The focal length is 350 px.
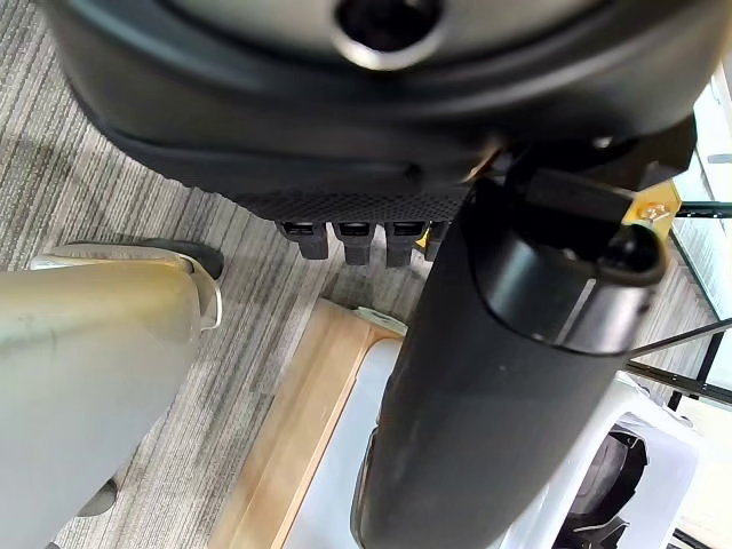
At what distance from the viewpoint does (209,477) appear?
586mm

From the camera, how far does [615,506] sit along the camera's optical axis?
434 millimetres

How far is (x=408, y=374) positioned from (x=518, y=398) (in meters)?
0.027

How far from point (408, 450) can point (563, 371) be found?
0.046 m

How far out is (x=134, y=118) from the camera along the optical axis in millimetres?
51

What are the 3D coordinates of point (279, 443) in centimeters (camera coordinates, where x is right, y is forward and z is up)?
(-16.7, 56.4, -25.4)

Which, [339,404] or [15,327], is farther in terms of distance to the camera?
[339,404]

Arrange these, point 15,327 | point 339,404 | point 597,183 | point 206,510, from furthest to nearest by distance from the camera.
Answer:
1. point 206,510
2. point 339,404
3. point 15,327
4. point 597,183

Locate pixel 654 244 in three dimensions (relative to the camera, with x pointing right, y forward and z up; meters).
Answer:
(0.054, 0.069, 0.008)

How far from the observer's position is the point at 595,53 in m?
0.041

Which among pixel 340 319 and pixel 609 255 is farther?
pixel 340 319

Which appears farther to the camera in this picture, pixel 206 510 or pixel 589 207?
pixel 206 510

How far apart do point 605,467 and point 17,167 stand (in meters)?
0.774

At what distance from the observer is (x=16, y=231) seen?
0.415 meters

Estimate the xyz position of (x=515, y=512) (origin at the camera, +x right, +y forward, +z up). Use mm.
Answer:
(38, 100, -65)

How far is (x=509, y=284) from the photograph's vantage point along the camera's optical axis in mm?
67

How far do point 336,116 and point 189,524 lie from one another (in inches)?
29.79

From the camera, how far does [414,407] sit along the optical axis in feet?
0.295

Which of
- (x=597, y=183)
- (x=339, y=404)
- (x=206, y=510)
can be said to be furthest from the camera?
(x=206, y=510)

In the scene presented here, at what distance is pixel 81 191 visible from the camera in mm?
438

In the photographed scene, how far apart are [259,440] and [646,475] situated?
60.4 cm

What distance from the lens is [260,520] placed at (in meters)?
0.575

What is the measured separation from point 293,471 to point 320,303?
0.874 ft
